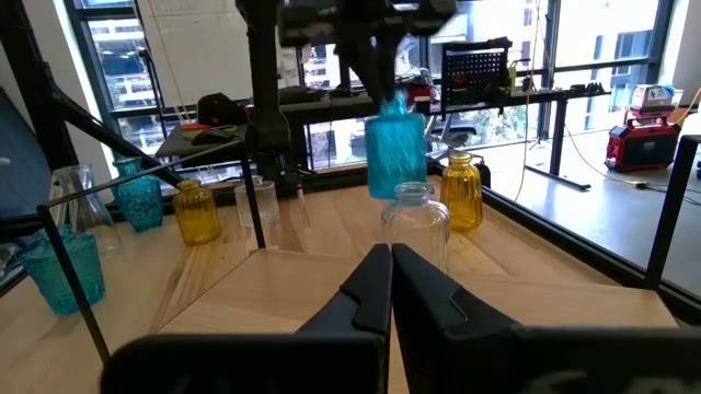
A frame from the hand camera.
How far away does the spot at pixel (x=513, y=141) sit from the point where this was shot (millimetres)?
Around 3628 millimetres
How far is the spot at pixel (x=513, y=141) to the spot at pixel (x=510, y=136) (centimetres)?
Around 6.4 centimetres
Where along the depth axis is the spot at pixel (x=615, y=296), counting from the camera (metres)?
Around 0.307 metres
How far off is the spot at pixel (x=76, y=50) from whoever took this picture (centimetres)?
Around 269.7 centimetres
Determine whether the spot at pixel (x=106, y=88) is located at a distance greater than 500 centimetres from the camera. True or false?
False
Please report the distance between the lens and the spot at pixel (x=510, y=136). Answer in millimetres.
Around 3607 millimetres
